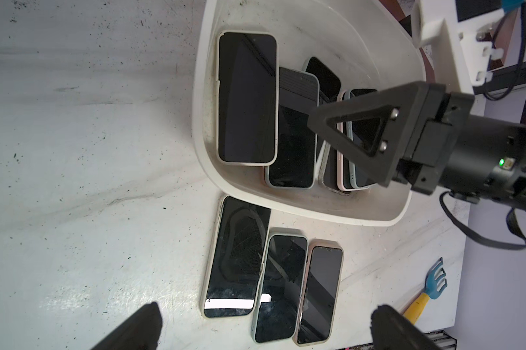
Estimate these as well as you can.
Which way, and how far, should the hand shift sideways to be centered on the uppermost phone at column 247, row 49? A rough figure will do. Roughly 3 centimetres to the left.
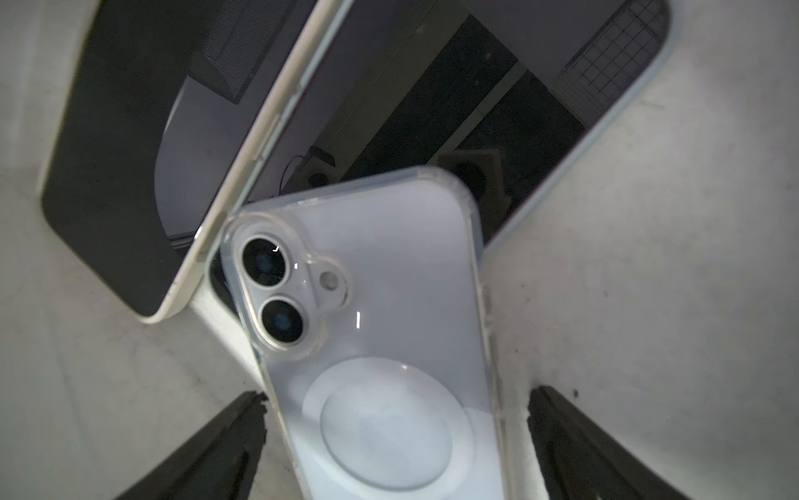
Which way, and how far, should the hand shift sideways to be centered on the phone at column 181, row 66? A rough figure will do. Roughly 7 centimetres to the left.
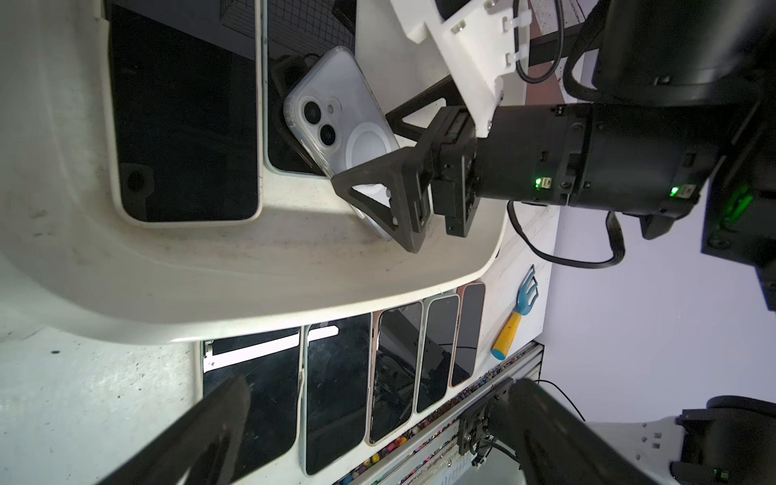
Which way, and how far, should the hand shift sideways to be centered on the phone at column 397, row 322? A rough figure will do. Roughly 2 centimetres to the right.
